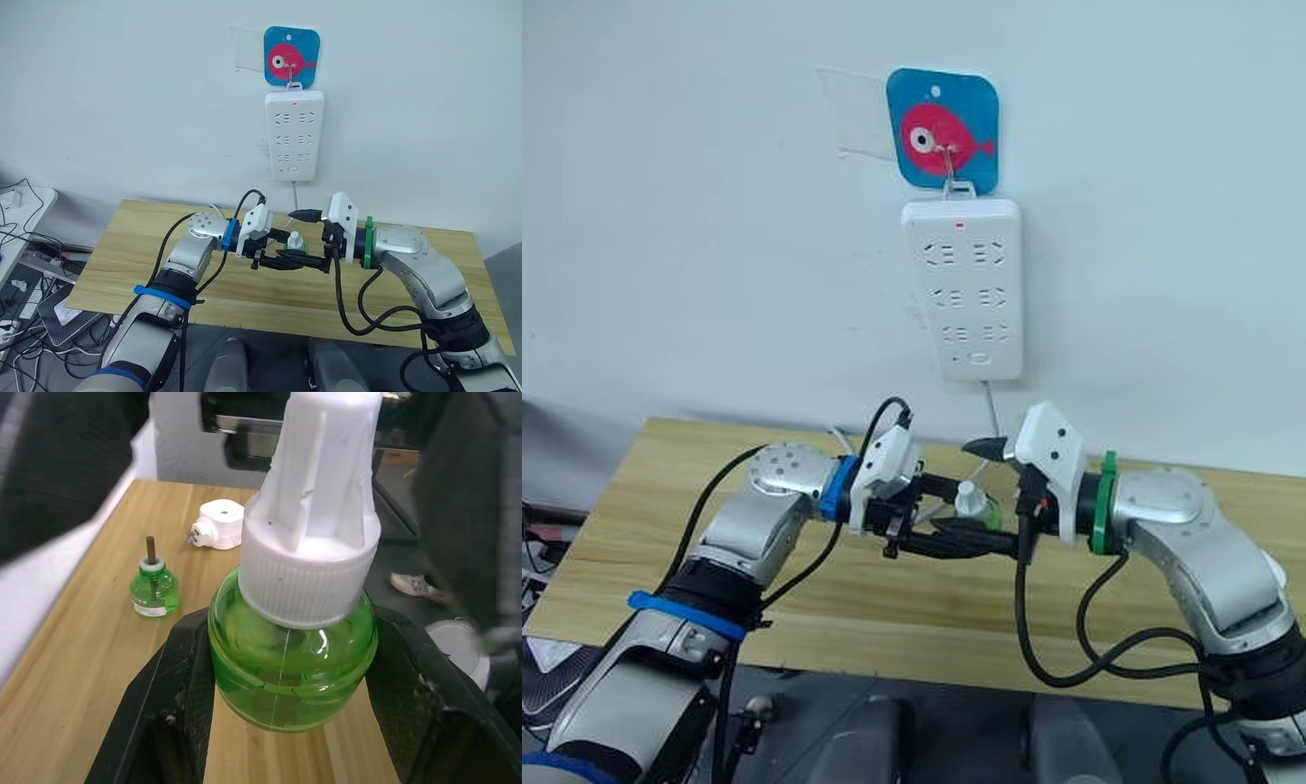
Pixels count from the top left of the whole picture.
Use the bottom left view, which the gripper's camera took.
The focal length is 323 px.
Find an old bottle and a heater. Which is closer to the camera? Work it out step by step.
Old bottle: pixel (153, 589), depth ≈ 28.0 cm
Heater: pixel (220, 524), depth ≈ 37.6 cm
Comparison: 28.0 < 37.6
Closer: old bottle
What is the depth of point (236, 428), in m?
0.096
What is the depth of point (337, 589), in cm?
5.9
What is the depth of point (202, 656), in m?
0.069
